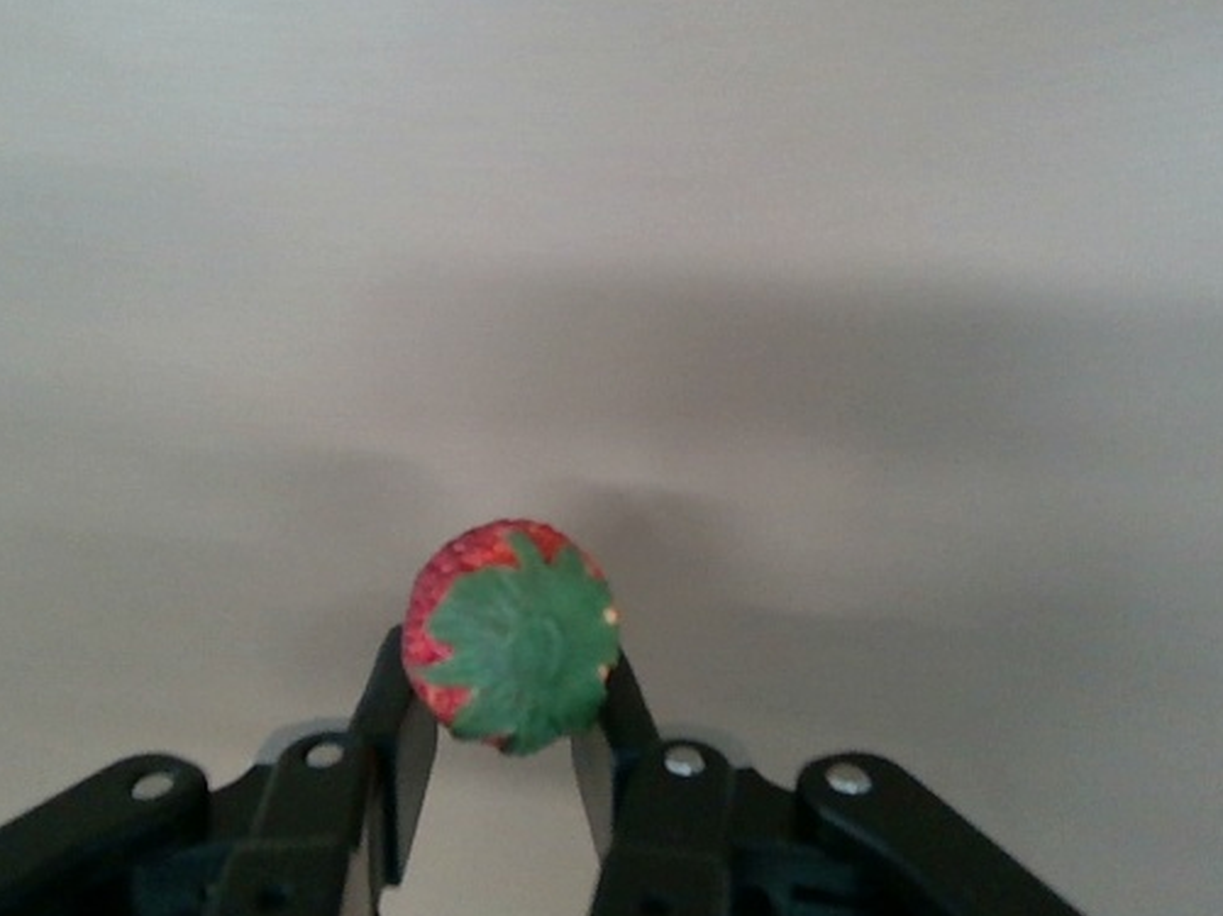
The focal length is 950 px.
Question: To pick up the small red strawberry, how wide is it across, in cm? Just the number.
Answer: 3.0

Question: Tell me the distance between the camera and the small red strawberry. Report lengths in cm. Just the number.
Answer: 13.2

